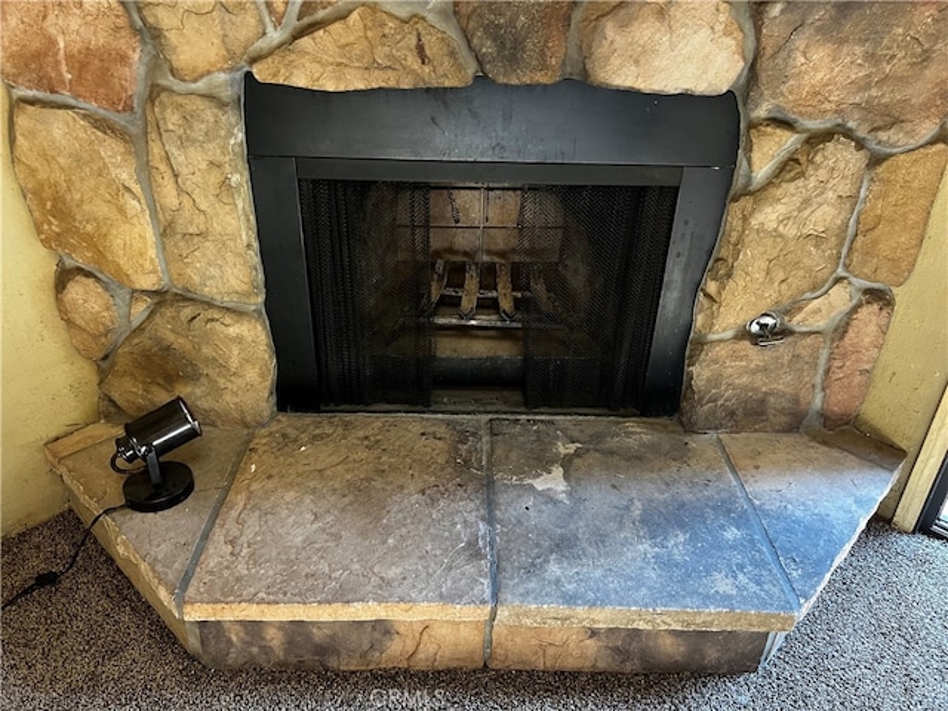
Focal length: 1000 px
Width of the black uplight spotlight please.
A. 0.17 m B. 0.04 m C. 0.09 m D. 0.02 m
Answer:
A. 0.17 m
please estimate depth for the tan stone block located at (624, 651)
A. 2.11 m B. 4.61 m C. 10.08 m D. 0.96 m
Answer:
A. 2.11 m
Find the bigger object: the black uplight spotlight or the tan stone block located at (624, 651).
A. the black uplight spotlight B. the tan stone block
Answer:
B. the tan stone block
